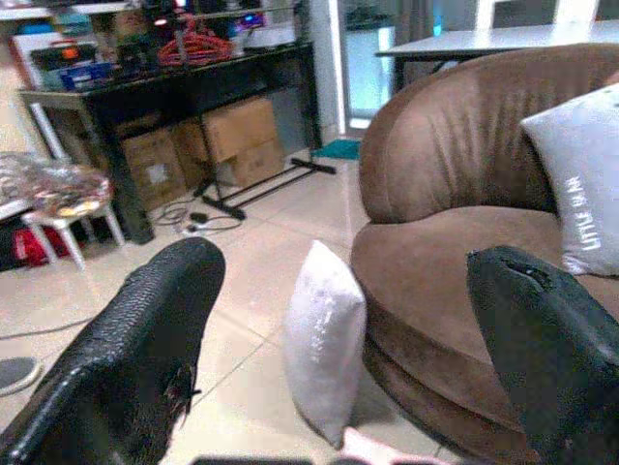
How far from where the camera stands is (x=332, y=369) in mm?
826

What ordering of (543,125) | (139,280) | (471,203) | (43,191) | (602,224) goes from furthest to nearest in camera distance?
(43,191)
(471,203)
(543,125)
(602,224)
(139,280)

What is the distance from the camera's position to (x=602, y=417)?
61 mm

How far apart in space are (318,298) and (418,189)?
384 mm

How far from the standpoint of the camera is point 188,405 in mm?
81

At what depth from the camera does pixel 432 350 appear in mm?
713

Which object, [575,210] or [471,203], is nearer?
[575,210]

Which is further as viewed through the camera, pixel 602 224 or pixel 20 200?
pixel 20 200

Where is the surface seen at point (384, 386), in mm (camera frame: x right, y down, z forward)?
(174, 379, 967)

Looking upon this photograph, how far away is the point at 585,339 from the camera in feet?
0.202

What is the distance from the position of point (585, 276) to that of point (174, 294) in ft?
2.693

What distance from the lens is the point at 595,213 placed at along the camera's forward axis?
28.04 inches

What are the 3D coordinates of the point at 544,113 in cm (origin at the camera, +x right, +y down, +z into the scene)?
(52.0, -26.5, 88.7)

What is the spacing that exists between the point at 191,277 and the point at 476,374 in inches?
27.59

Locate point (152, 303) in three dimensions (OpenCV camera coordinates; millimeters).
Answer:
(-28, 12, 68)

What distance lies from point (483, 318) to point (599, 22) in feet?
6.154

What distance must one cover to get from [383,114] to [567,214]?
464mm

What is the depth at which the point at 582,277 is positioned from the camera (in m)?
0.707

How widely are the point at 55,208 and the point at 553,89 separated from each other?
172.5 centimetres

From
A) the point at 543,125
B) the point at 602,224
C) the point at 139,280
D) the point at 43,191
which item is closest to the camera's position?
the point at 139,280

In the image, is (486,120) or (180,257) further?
(486,120)

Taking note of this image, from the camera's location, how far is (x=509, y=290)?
0.081m

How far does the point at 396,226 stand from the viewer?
38.80 inches
